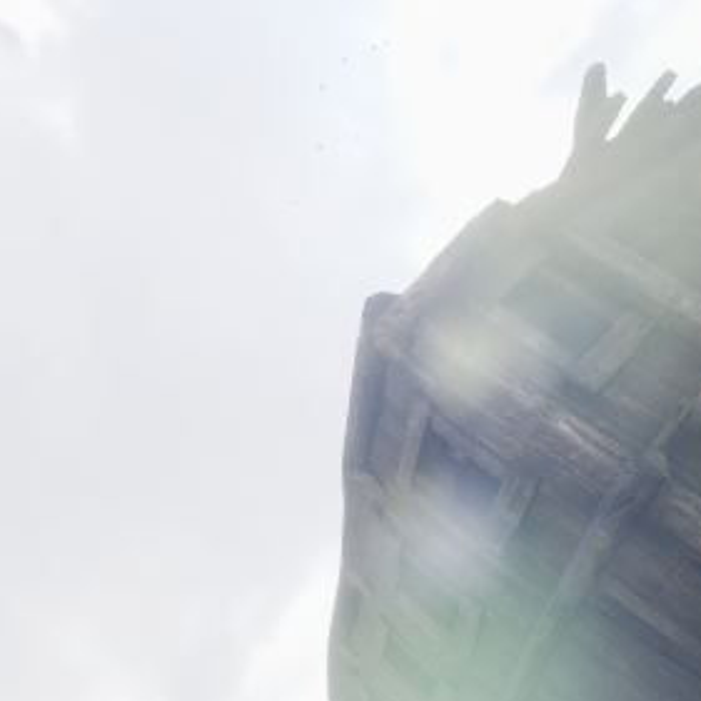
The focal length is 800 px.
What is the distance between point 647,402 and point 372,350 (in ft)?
8.46

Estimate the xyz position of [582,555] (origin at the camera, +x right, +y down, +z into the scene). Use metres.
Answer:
(2.05, 1.79, 6.63)

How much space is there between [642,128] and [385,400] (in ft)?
15.0

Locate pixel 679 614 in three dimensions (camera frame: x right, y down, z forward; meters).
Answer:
(2.77, 2.21, 6.19)

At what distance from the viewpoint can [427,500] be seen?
27.0 feet

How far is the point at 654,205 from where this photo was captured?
28.7 feet

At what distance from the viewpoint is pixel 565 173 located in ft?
28.3

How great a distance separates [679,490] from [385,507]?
385 centimetres

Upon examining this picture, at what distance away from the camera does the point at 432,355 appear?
23.2 feet

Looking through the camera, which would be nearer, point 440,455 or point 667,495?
point 667,495

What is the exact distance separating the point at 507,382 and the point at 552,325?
3892 millimetres

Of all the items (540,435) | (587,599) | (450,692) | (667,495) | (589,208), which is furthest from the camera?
(450,692)

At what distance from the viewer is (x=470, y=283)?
7.79 m

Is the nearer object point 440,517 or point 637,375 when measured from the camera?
point 637,375

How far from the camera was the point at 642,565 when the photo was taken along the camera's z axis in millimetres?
6243

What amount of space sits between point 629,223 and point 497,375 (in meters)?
2.90

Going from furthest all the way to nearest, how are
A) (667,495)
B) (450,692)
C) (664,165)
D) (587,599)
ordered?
(450,692)
(664,165)
(587,599)
(667,495)

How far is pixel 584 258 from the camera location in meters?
8.00

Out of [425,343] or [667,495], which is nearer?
[667,495]

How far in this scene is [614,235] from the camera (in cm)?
830

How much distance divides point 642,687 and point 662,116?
655cm

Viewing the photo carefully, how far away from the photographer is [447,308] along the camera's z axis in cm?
752

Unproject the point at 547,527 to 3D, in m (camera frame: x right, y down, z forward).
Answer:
(1.83, 1.63, 7.02)
